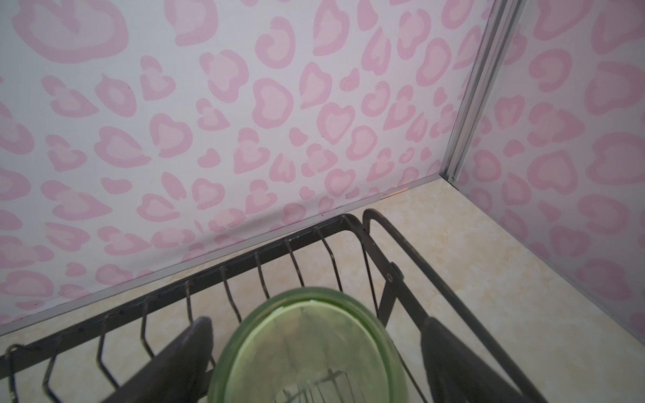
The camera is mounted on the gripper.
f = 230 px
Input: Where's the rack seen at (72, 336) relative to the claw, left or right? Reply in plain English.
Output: left
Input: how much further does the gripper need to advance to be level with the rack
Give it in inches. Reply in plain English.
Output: 1.1 inches from the fingertips.
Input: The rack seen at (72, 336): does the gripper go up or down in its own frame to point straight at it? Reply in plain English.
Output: Go down.
